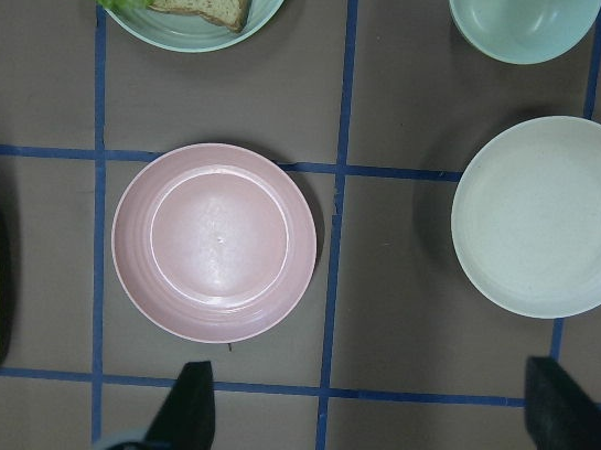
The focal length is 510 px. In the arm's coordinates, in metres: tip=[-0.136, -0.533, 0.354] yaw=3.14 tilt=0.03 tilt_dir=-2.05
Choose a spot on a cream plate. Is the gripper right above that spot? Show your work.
Cream plate: at (555, 213)
Spot straight below the gripper: (335, 213)
Error right in the image ~ 0.222 m
Error up in the image ~ -0.004 m
Image right, in the arm's axes = (cos(yaw), sin(yaw)) = (cos(3.14), sin(3.14)) = (-1.000, 0.002)
Image up, in the arm's axes = (-sin(yaw), cos(yaw)) = (-0.002, -1.000)
Move = error right * image right + error up * image up = 0.222 * (-1.000, 0.002) + (-0.004) * (-0.002, -1.000) = (-0.222, 0.004) m
Target = tip + move = (-0.136, -0.533) + (-0.222, 0.004) = (-0.358, -0.529) m
Distance to move = sqrt((-0.222)**2 + 0.004**2) = 0.222 m
Lined up (within 0.02 m)? 0.222 >= 0.02, so no
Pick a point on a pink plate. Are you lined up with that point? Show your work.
Pink plate: at (214, 232)
Spot straight below the gripper: (335, 213)
Error right in the image ~ -0.125 m
Error up in the image ~ -0.016 m
Image right, in the arm's axes = (cos(yaw), sin(yaw)) = (cos(3.14), sin(3.14)) = (-1.000, 0.002)
Image up, in the arm's axes = (-sin(yaw), cos(yaw)) = (-0.002, -1.000)
Move = error right * image right + error up * image up = -0.125 * (-1.000, 0.002) + (-0.016) * (-0.002, -1.000) = (0.125, 0.016) m
Target = tip + move = (-0.136, -0.533) + (0.125, 0.016) = (-0.011, -0.517) m
Distance to move = sqrt(0.125**2 + 0.016**2) = 0.126 m
Lined up (within 0.02 m)? 0.126 >= 0.02, so no
